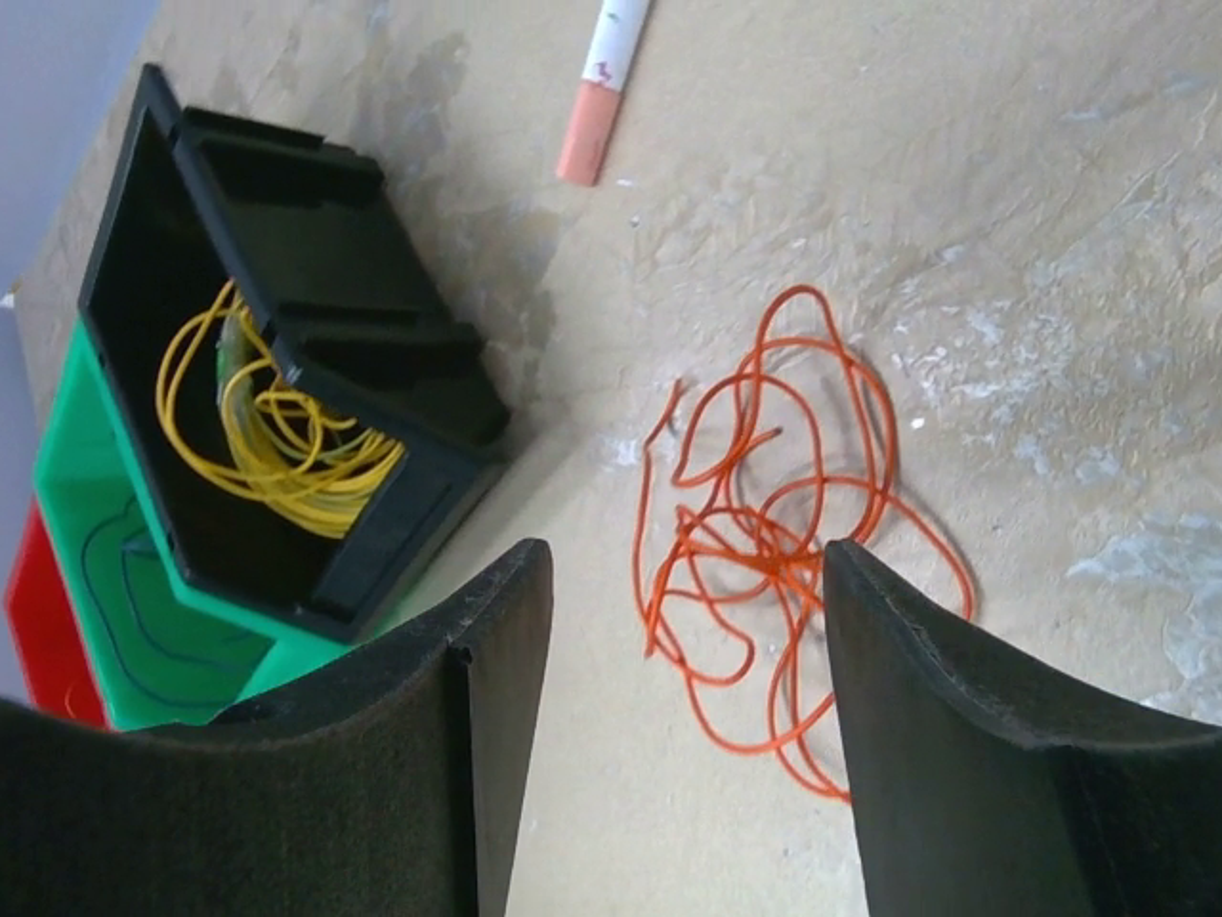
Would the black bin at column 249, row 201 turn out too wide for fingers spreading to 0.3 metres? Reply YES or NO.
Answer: NO
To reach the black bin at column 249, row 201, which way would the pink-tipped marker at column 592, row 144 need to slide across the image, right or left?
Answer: left
